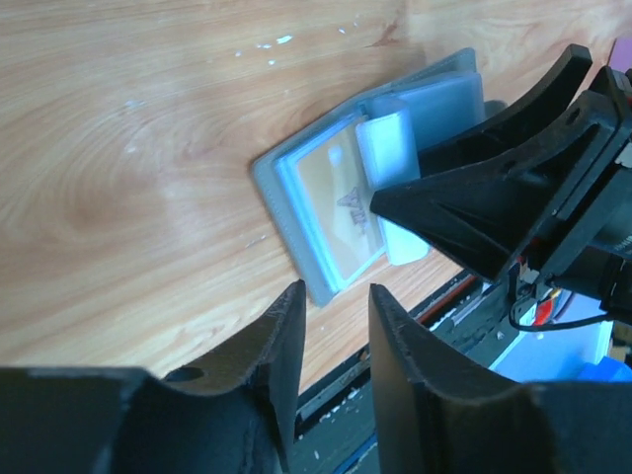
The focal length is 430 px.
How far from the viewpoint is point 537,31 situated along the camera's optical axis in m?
0.356

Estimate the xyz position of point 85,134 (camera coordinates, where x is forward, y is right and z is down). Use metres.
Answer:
(0.169, -0.088, -0.039)

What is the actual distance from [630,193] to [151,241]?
8.40 inches

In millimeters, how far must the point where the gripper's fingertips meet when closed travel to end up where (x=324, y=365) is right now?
160

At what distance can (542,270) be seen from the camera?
0.681ft

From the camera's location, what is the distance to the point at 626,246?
0.631 feet

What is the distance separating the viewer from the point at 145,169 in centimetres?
18.6

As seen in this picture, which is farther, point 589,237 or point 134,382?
point 589,237

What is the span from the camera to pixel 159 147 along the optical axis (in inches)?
7.36

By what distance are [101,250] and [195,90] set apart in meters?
0.079

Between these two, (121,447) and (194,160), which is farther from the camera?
(194,160)

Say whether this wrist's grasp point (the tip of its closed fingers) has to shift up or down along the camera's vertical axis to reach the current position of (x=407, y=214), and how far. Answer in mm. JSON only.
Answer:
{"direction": "up", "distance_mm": 31}

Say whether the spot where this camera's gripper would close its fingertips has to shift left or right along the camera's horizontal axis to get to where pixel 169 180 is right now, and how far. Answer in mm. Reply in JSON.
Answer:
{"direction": "left", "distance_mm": 72}

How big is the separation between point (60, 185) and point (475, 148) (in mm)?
200

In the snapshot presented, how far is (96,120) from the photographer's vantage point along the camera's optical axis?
0.170m

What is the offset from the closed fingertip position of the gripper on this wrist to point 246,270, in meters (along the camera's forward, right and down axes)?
(0.082, -0.044, -0.001)

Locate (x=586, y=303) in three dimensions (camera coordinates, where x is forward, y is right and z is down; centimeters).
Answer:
(61.6, 40.7, 10.0)

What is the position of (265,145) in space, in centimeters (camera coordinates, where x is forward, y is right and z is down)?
(21.9, -2.5, -4.6)

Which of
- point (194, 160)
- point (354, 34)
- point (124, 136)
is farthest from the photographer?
point (354, 34)

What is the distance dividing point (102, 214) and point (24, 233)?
0.090ft

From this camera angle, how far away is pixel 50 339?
0.590 ft

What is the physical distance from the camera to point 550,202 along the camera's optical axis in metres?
0.179

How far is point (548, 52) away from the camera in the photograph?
37.7cm

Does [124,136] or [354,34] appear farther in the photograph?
[354,34]

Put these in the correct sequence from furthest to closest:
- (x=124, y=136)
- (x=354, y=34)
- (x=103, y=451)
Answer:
(x=354, y=34), (x=124, y=136), (x=103, y=451)

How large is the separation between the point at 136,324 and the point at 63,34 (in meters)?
0.121

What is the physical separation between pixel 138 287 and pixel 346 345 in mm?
155
